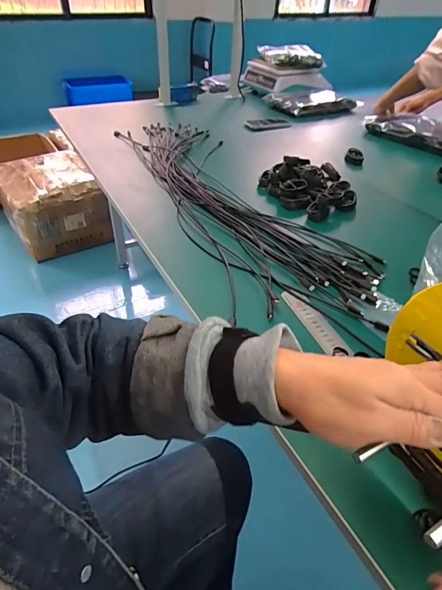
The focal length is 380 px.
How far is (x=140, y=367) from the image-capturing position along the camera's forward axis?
0.928 feet

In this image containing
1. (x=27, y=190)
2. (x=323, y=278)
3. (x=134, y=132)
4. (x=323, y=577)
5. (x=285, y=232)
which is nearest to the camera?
(x=323, y=278)

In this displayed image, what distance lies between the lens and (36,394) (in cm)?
26.0

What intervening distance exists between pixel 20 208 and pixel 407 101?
5.991 ft

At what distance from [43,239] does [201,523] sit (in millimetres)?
1828

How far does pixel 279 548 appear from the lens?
104.5cm

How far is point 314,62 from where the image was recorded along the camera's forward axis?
1.654 m

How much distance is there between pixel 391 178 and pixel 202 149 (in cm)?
61.2

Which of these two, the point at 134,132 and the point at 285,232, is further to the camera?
the point at 134,132

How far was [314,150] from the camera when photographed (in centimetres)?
136.3

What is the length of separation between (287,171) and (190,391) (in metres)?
0.795

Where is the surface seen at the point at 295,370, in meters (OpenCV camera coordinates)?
(0.047, 0.047, 0.242)

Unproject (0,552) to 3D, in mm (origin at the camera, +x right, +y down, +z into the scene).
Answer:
(-102, 119, 177)

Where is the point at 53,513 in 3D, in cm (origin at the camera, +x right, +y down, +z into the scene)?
(-9.1, 11.9, 20.8)

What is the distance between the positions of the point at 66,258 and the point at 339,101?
1602mm

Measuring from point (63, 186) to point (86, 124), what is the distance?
28.44 inches

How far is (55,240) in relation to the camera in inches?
79.23

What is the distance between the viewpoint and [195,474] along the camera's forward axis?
0.540 m

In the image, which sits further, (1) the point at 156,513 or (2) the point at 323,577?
(2) the point at 323,577

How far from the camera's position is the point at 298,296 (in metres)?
0.631

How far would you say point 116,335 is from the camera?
31.4cm

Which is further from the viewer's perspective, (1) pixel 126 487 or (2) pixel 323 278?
(2) pixel 323 278

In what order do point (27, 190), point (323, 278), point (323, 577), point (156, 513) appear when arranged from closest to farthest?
point (156, 513) → point (323, 278) → point (323, 577) → point (27, 190)
